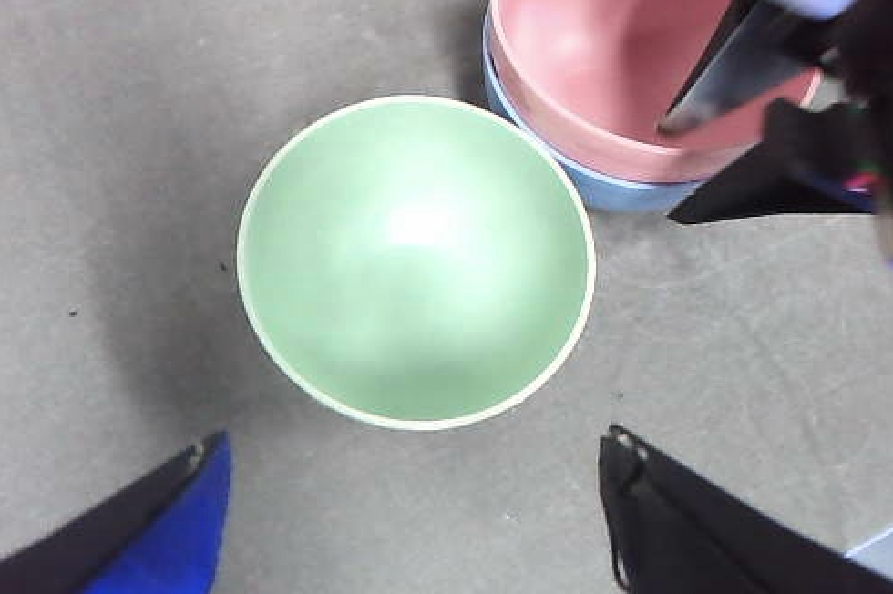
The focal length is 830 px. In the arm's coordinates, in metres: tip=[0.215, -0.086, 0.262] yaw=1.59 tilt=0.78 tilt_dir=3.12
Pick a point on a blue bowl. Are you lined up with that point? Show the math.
Blue bowl: at (605, 192)
Going straight down, the gripper lands at: (395, 587)
Gap right in the image ≈ 0.093 m
Gap up in the image ≈ 0.165 m
Image right, in the arm's axes = (cos(yaw), sin(yaw)) = (cos(1.59), sin(1.59)) = (-0.019, 1.000)
Image up, in the arm's axes = (-sin(yaw), cos(yaw)) = (-1.000, -0.019)
Move = gap right × image right + gap up × image up = 0.093 × (-0.019, 1.000) + 0.165 × (-1.000, -0.019) = (-0.167, 0.090) m
New position = tip + move = (0.215, -0.086) + (-0.167, 0.090) = (0.048, 0.004) m
Distance to move = √((-0.167)² + 0.090²) = 0.190 m
Lined up (within 0.02 m)? 0.190 ≥ 0.02, so no
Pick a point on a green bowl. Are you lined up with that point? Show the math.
Green bowl: at (418, 252)
Going straight down, the gripper lands at: (395, 587)
Gap right in the image ≈ 0.010 m
Gap up in the image ≈ 0.159 m
Image right, in the arm's axes = (cos(yaw), sin(yaw)) = (cos(1.59), sin(1.59)) = (-0.019, 1.000)
Image up, in the arm's axes = (-sin(yaw), cos(yaw)) = (-1.000, -0.019)
Move = gap right × image right + gap up × image up = 0.010 × (-0.019, 1.000) + 0.159 × (-1.000, -0.019) = (-0.159, 0.007) m
New position = tip + move = (0.215, -0.086) + (-0.159, 0.007) = (0.056, -0.079) m
Distance to move = √((-0.159)² + 0.007²) = 0.159 m
Lined up (within 0.02 m)? 0.159 ≥ 0.02, so no
